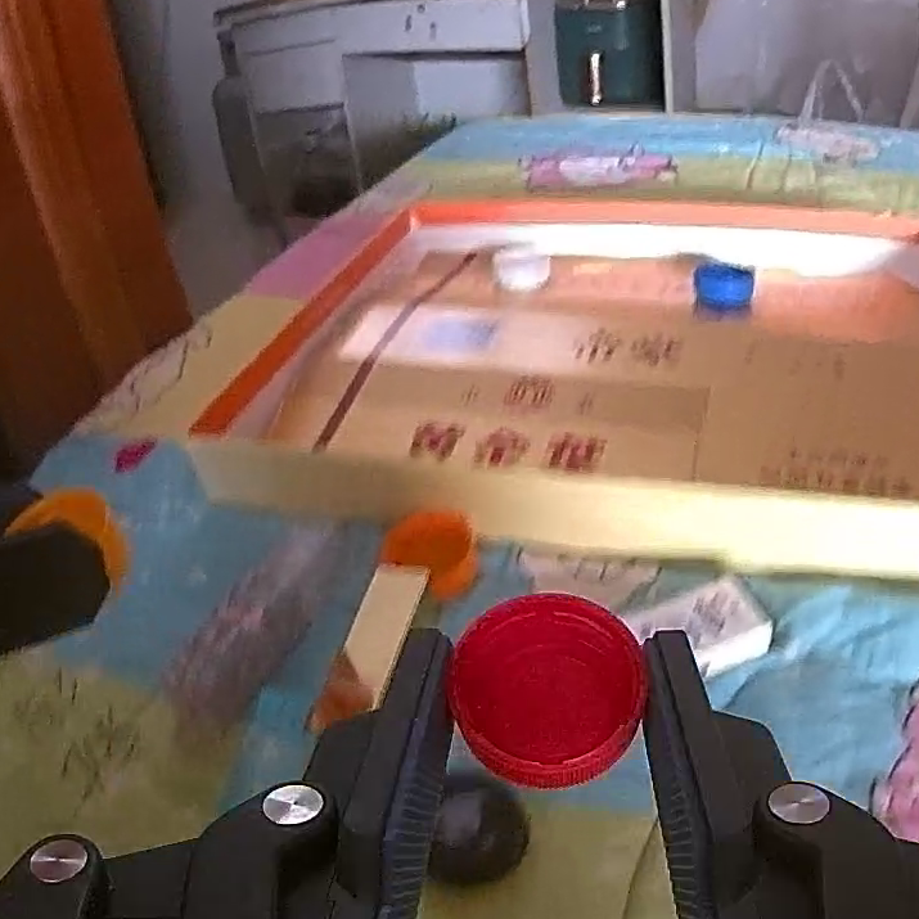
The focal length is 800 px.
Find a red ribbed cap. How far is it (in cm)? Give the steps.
Pixel: (549, 689)
Endpoints: (547, 591), (547, 788)
Apparent size = 788 - 591 = 197 px
True size: about 3.1 cm
Depth = focal length * true size / apparent size = 800 * 3.1 / 197 = 12.6 cm
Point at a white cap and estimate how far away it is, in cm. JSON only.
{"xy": [523, 269], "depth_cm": 40.2}
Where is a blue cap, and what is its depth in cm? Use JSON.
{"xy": [722, 284], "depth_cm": 36.4}
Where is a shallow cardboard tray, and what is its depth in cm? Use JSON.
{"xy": [633, 519], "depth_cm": 24.4}
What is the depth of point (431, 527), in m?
0.258
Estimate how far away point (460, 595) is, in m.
0.249
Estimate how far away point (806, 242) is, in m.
0.396
